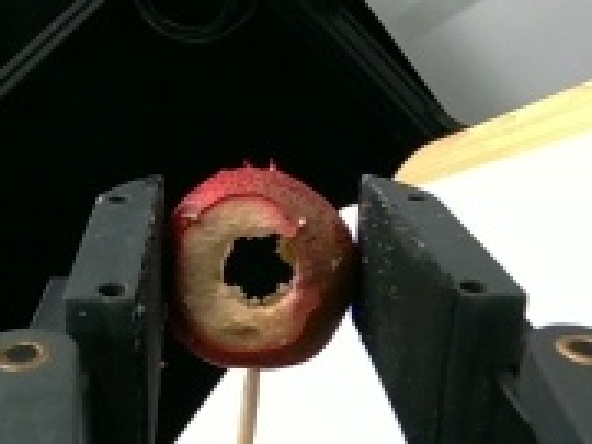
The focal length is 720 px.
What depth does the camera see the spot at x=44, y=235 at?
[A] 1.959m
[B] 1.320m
[B]
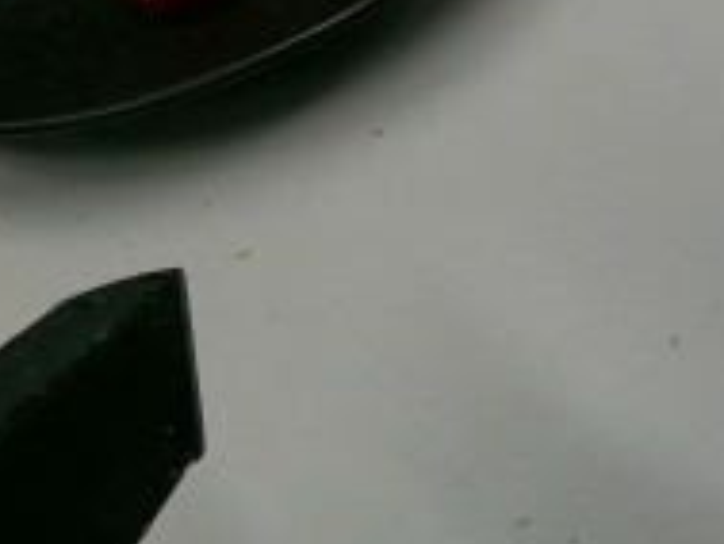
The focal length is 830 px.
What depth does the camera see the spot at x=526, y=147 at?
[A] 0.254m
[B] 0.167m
[B]
